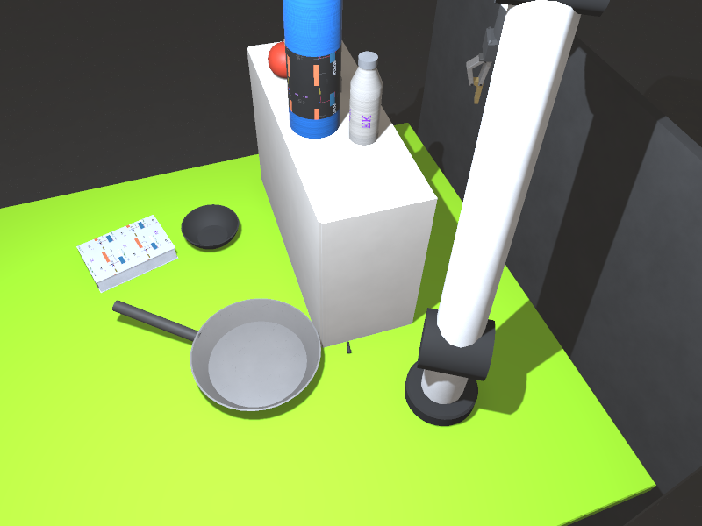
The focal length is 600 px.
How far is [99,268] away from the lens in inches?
48.29

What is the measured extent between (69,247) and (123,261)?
0.158 m

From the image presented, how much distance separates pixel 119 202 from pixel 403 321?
0.724 m

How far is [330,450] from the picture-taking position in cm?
103.4

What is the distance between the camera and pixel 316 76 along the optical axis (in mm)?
924

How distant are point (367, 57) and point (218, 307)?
1.928ft

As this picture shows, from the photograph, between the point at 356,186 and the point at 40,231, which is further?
the point at 40,231

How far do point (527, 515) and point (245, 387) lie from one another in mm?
532

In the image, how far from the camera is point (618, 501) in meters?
0.997

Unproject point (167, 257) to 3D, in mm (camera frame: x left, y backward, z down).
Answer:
(393, -1275, -12)

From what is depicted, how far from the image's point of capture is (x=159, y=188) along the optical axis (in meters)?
1.429

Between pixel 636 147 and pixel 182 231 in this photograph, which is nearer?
pixel 636 147

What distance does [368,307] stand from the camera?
1106mm

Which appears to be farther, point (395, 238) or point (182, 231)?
point (182, 231)

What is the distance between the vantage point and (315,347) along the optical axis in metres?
1.125

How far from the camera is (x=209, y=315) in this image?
1.204 meters

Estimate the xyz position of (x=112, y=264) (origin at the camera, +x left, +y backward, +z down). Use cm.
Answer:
(49.3, -123.5, 0.3)
